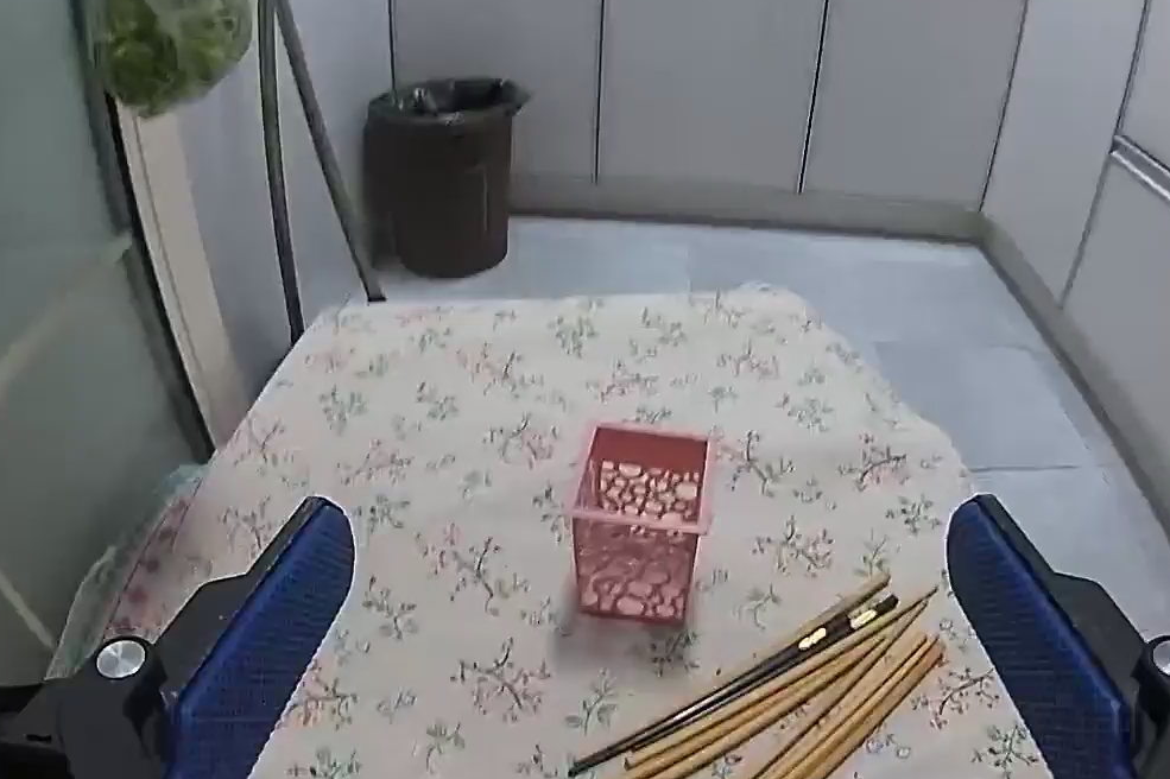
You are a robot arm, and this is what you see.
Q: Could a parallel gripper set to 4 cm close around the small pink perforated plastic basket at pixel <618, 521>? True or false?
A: false
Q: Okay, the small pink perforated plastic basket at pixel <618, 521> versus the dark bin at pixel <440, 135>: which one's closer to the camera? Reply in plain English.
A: The small pink perforated plastic basket is in front.
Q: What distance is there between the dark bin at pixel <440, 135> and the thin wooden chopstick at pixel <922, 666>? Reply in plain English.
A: About 100.8 cm.
